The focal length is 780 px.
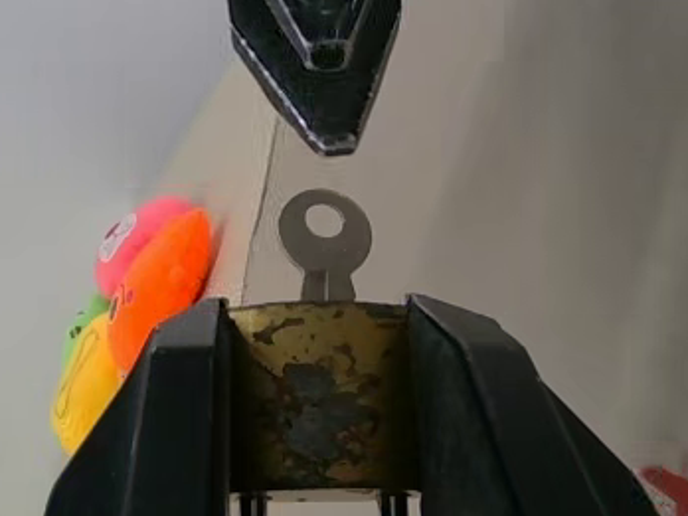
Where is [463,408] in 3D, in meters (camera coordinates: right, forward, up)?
(0.011, 0.075, -0.014)

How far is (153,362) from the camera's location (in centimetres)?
7.7

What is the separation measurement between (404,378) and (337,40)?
0.136ft

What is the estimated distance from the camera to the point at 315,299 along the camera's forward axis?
4.17 inches

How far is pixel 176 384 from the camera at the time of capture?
7.3 cm

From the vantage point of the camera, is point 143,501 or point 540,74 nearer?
point 143,501

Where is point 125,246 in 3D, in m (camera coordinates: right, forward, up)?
(-0.147, 0.516, 0.008)

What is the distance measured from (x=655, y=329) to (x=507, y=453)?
0.11 m

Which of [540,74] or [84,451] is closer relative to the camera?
[84,451]

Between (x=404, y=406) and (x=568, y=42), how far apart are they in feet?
0.55

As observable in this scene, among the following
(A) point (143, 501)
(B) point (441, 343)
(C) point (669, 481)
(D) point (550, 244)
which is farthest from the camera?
(D) point (550, 244)

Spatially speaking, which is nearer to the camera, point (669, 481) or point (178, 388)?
point (178, 388)

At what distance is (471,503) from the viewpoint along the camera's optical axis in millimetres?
71

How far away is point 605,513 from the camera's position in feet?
0.21

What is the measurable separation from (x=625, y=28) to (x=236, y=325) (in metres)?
0.16

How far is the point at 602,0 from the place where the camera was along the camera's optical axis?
22.4cm

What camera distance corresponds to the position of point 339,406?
90mm

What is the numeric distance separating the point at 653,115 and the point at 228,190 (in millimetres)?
357

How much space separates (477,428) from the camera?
71mm

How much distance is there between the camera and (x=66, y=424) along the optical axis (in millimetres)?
515

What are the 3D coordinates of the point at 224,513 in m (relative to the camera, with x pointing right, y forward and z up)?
(-0.010, 0.062, -0.021)

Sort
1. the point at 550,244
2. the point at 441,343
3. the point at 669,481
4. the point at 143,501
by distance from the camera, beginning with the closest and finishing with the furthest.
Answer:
the point at 143,501 → the point at 441,343 → the point at 669,481 → the point at 550,244

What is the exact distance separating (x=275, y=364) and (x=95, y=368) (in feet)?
1.44
